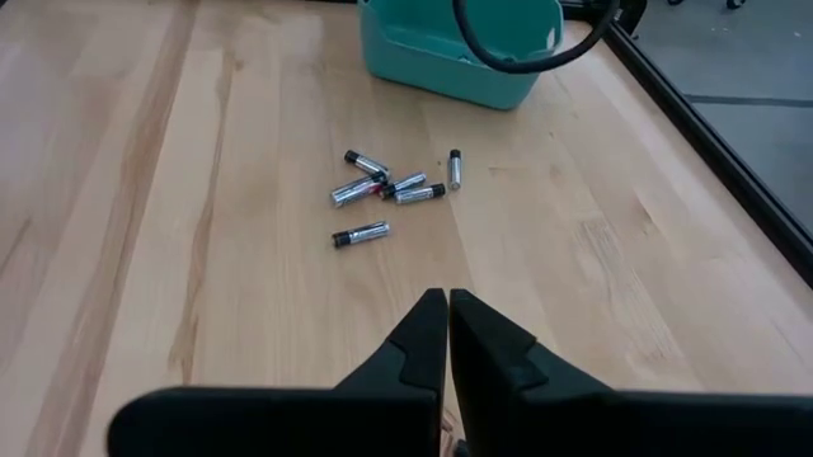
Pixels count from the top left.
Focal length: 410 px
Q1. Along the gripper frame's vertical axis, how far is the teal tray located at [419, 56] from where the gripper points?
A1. Up: 75 millimeters

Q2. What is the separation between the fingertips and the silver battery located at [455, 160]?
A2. Approximately 278 millimeters

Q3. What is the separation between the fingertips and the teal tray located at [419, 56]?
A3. Approximately 346 millimeters

